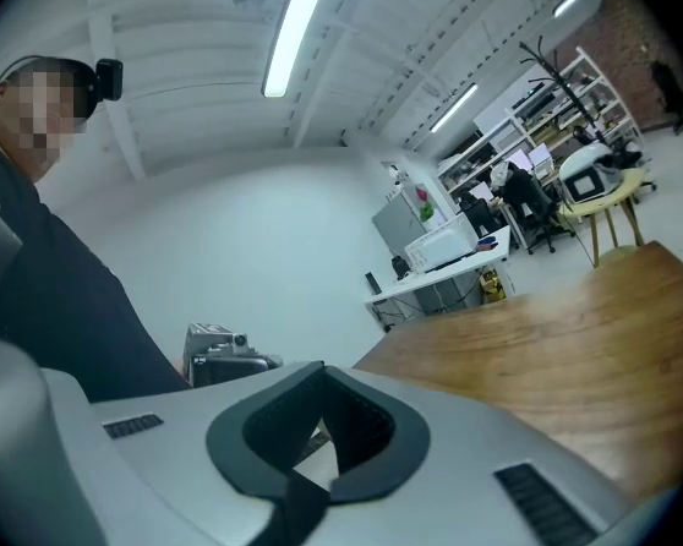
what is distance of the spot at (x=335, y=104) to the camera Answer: The estimated depth of the spot at (x=335, y=104) from the camera is 184 centimetres.
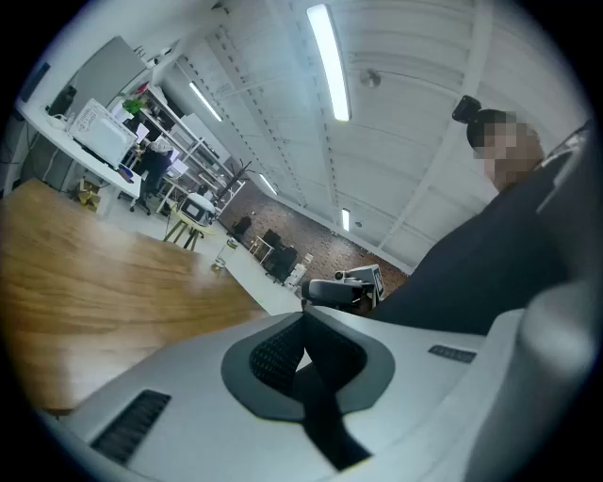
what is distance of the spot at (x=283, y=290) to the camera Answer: The estimated depth of the spot at (x=283, y=290) from the camera is 402 centimetres.
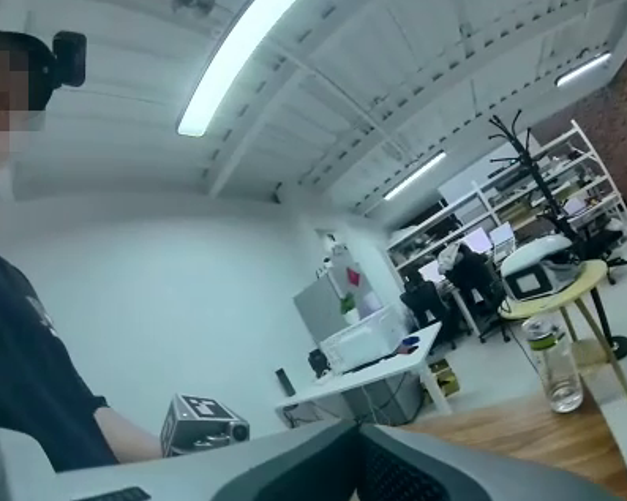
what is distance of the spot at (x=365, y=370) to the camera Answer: The estimated depth of the spot at (x=365, y=370) from the camera is 120 centimetres.
